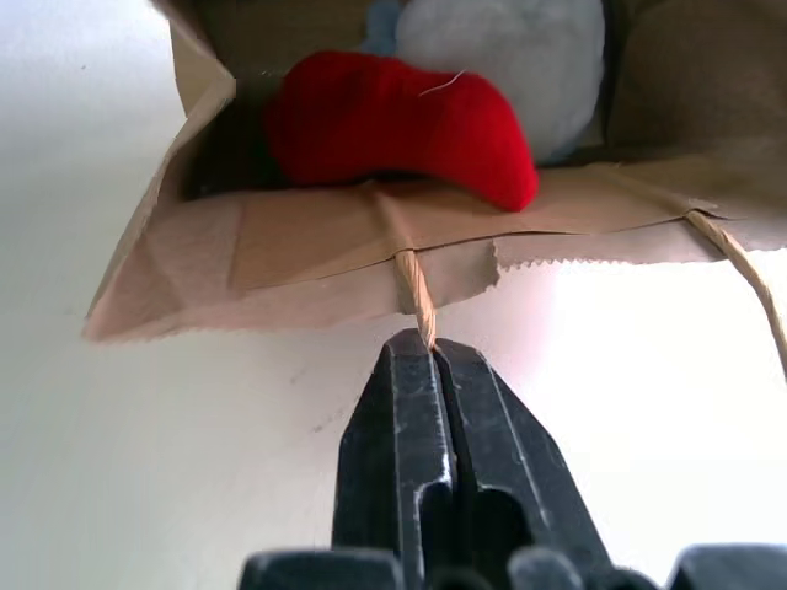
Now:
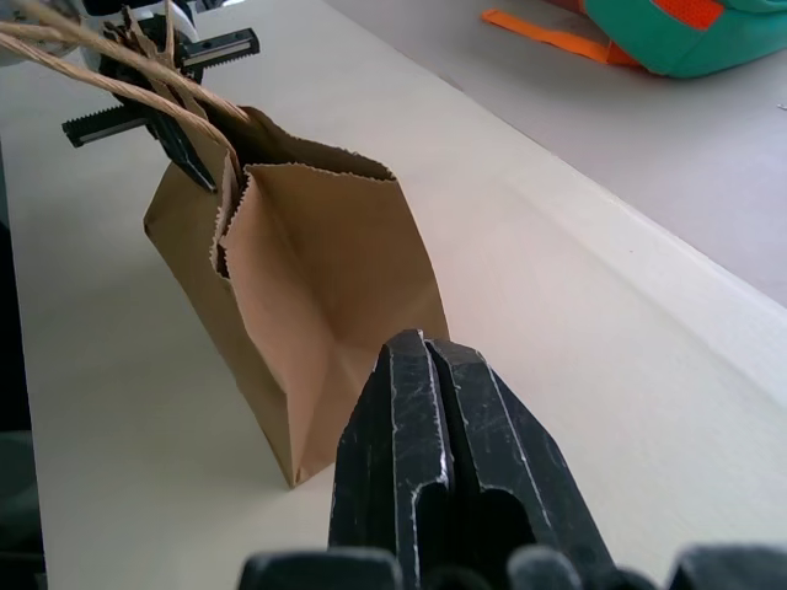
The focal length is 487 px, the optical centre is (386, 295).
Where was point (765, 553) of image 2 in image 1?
on the gripper
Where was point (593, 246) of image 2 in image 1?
hidden
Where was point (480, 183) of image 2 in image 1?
hidden
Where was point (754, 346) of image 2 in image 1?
out of view
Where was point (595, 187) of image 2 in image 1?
hidden
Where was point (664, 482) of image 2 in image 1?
hidden
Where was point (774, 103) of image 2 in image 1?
out of view
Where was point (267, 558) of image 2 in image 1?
on the gripper
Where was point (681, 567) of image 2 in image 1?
on the gripper
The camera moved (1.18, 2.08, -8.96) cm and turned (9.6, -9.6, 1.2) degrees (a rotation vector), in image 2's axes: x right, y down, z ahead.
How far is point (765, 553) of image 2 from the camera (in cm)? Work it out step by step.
Match in image 1: it moves with the camera, so can't triangulate
Estimated depth ≈ 4.6 cm
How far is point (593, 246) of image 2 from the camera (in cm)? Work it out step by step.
Match in image 1: hidden, so can't triangulate
Estimated depth ≈ 27.9 cm
